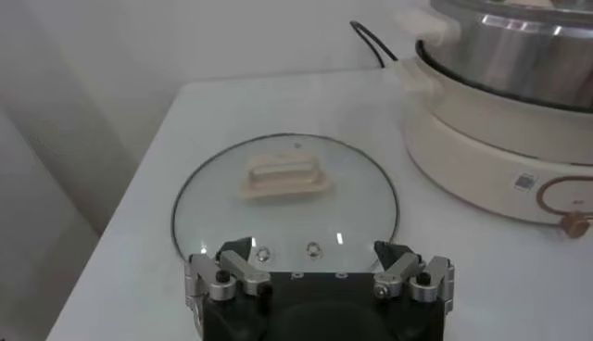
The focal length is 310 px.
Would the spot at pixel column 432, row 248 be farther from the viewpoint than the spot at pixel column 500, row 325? yes
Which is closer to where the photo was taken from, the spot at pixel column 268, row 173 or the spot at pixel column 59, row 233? the spot at pixel column 268, row 173
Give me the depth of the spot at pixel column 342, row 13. 23.4 inches
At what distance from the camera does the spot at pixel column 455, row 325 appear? 10.3 inches
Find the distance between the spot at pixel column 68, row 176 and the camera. 28.3 inches
